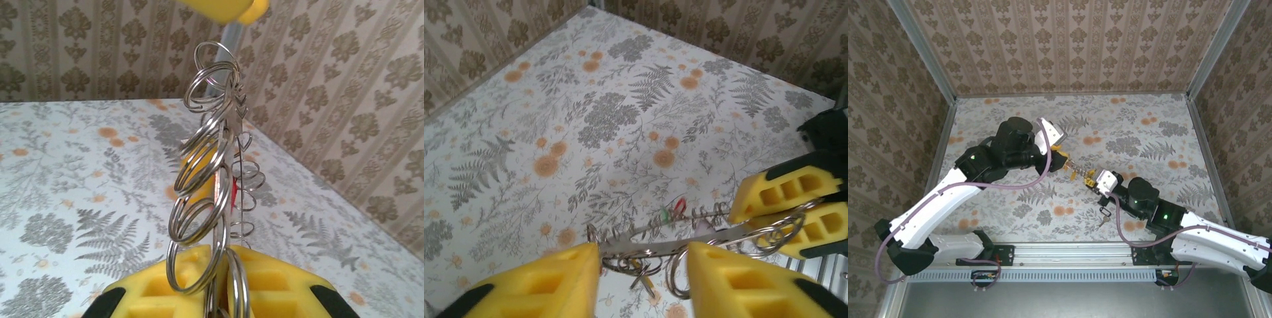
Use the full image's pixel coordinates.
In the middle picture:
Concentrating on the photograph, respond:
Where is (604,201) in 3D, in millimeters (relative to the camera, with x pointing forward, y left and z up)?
(445, 58, -73)

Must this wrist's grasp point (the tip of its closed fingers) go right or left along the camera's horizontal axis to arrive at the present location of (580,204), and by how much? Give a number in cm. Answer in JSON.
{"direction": "left", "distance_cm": 10.1}

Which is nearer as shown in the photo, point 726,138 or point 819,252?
point 819,252

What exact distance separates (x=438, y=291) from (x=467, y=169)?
20.1 cm

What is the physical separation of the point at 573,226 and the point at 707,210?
0.23 meters

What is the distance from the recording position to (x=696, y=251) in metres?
0.08

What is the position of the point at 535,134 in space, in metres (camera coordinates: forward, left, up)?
(0.515, 0.205, 0.049)

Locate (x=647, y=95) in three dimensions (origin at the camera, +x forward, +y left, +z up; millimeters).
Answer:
(578, -21, 144)

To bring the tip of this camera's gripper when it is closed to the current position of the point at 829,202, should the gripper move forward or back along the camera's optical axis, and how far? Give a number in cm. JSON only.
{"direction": "forward", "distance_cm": 5.7}

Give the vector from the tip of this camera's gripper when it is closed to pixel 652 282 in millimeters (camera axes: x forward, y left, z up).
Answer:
(289, -19, -149)

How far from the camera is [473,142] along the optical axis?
0.50 m

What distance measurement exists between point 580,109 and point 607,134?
92 millimetres

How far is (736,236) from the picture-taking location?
5.45 inches

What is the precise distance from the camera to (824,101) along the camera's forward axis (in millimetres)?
580

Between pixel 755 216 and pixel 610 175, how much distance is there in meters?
0.33

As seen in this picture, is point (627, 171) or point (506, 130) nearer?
point (627, 171)

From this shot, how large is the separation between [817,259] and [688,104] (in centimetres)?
36.8

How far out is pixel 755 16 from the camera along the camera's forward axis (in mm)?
601

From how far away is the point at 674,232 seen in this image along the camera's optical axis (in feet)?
1.38

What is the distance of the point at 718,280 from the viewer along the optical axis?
0.06 m

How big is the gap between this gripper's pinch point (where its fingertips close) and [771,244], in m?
0.10

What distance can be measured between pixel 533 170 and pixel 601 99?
0.693 ft

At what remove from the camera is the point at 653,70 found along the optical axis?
2.038 feet

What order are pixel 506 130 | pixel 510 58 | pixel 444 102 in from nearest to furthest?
pixel 506 130 → pixel 444 102 → pixel 510 58

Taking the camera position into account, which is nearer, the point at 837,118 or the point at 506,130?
the point at 837,118

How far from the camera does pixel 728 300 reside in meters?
0.06

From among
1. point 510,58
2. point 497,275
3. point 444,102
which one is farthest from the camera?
point 510,58
